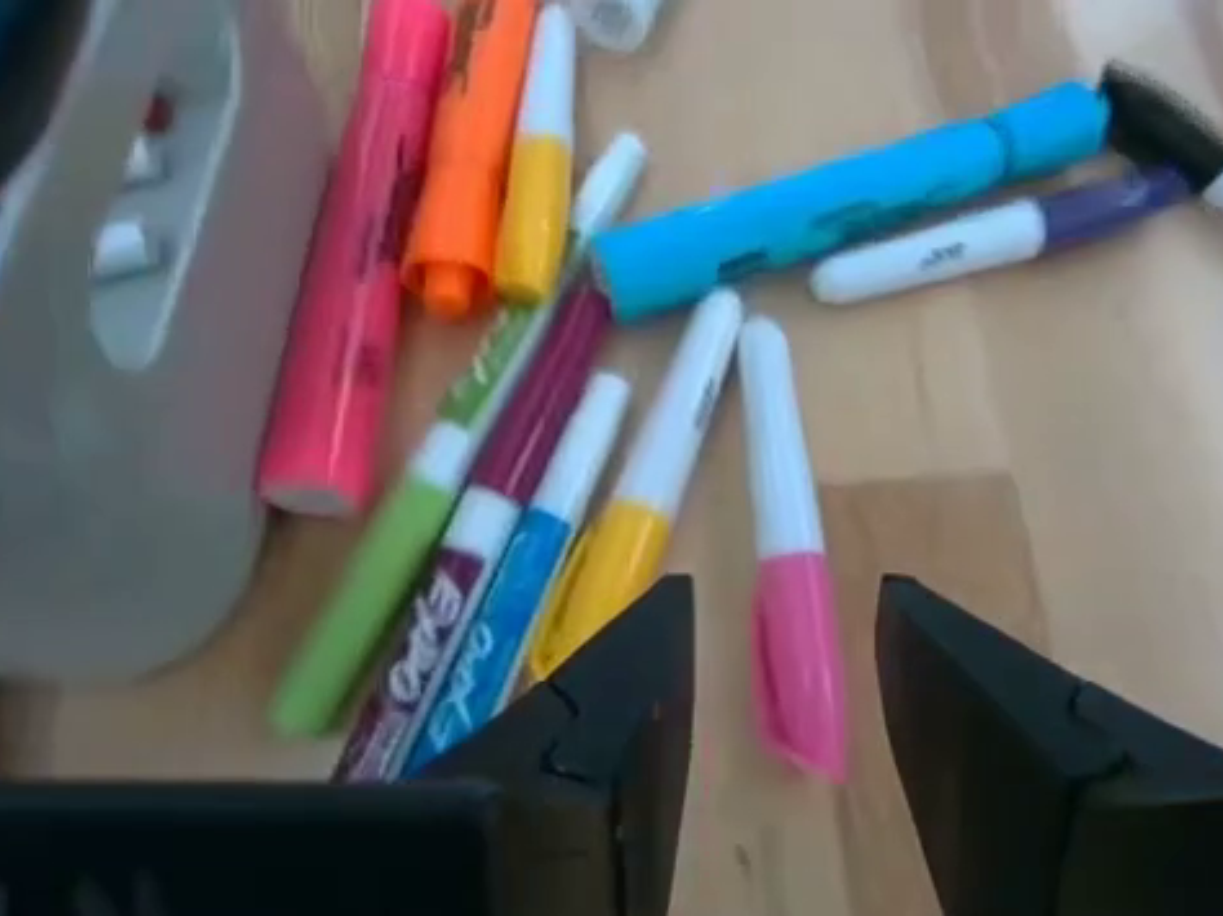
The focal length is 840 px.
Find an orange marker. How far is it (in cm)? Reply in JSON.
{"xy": [455, 233], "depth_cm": 16.3}
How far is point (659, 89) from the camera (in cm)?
20.0
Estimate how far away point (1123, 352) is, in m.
0.183
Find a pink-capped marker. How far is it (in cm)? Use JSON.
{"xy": [798, 636], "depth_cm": 14.5}
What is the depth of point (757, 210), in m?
0.171
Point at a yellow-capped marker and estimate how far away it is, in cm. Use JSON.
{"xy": [540, 163], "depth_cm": 17.1}
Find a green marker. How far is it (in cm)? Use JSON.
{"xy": [414, 512], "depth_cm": 15.0}
